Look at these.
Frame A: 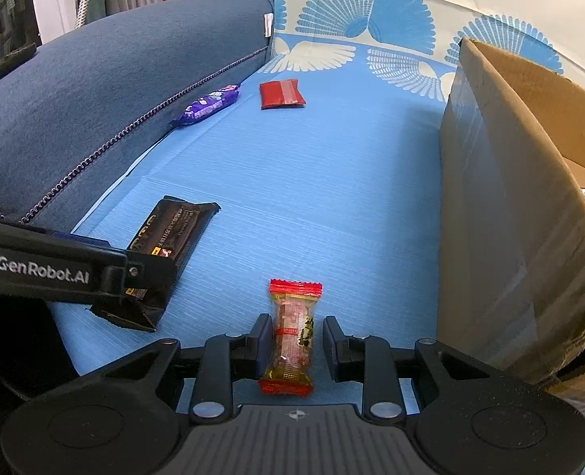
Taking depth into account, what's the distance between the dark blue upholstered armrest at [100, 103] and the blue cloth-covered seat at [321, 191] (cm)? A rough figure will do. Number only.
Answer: 24
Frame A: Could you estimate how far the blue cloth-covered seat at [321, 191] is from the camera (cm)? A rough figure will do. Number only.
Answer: 25
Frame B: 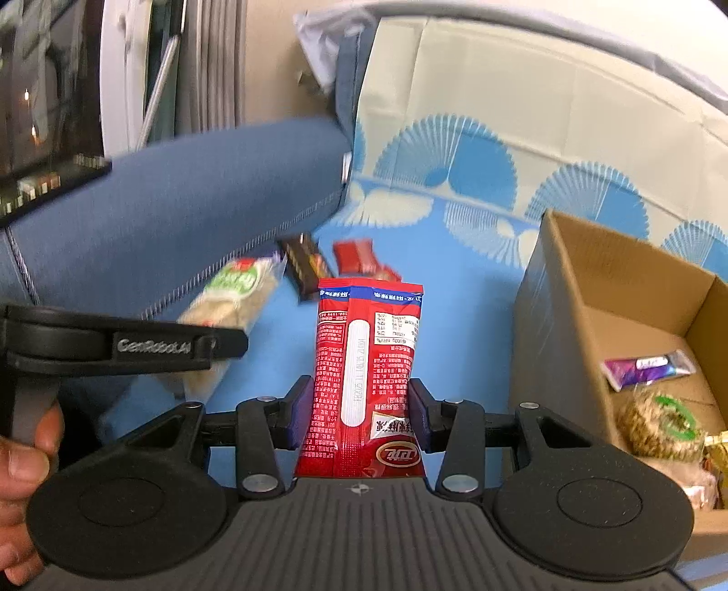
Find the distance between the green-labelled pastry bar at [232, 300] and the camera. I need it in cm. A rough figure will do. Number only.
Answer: 20
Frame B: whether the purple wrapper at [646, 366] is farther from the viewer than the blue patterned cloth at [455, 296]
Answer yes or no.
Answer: No
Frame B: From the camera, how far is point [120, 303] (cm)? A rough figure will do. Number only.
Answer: 24
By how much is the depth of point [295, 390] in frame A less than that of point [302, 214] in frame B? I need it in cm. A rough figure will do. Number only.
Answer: 38
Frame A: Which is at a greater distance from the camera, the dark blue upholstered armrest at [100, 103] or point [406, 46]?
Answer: point [406, 46]
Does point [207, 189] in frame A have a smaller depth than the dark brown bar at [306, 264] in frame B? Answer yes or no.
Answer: Yes
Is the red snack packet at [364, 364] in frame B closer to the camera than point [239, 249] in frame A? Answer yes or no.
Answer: Yes
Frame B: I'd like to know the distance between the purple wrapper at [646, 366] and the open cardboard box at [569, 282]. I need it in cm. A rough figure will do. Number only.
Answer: 17
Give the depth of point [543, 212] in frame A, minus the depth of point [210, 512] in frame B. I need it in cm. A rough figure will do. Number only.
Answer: 3
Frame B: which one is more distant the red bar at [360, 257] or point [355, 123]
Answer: point [355, 123]
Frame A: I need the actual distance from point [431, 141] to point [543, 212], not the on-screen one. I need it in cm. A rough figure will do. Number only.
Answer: 27
